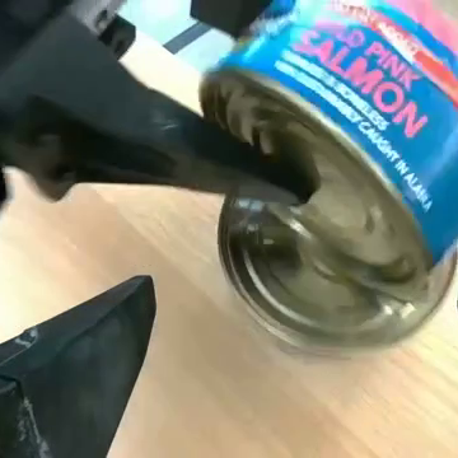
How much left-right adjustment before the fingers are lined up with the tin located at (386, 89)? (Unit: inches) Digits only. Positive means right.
+0.4
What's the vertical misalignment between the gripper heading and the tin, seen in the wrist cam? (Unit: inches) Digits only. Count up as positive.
+2.1
